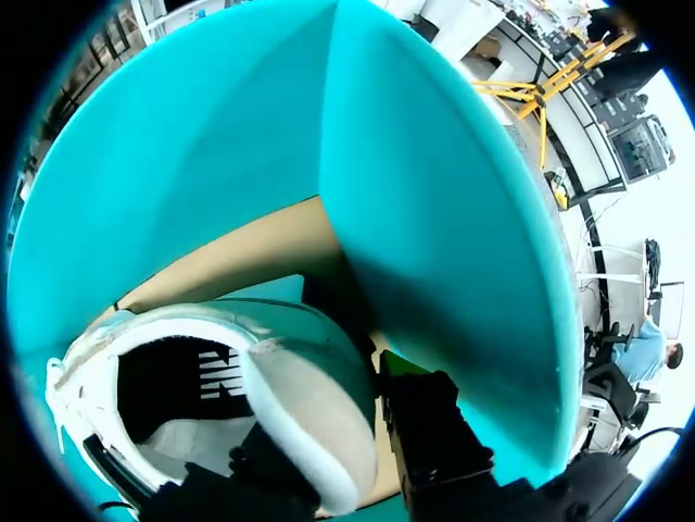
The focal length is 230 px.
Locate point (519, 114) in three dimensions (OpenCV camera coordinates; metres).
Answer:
(1.363, -1.330, 1.294)

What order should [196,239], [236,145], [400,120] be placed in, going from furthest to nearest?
[196,239] > [236,145] > [400,120]

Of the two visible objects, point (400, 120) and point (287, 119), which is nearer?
point (400, 120)

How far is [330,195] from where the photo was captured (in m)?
0.124

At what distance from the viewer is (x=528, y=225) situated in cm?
3.1

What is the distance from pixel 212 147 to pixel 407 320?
111 mm

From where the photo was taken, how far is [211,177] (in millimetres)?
77

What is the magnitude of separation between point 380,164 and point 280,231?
0.341ft

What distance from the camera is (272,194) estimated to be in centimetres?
12.1

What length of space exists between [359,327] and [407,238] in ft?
0.327

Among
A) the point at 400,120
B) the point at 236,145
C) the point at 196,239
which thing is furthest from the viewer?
the point at 196,239

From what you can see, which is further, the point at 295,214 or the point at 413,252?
the point at 295,214

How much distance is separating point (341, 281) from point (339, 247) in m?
0.023

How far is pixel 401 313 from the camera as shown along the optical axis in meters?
0.107

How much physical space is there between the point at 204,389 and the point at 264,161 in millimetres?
120

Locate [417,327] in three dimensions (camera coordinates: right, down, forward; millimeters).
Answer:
(24, 26, 96)

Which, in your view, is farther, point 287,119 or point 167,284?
point 167,284

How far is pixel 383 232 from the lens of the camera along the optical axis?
0.084 m

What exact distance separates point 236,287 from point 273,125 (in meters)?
0.108

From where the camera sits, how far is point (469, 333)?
0.060 meters

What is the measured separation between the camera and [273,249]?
145mm

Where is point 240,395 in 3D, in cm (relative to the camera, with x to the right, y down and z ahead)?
(-6.3, 6.6, 9.2)

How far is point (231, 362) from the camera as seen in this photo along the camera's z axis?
0.089 meters
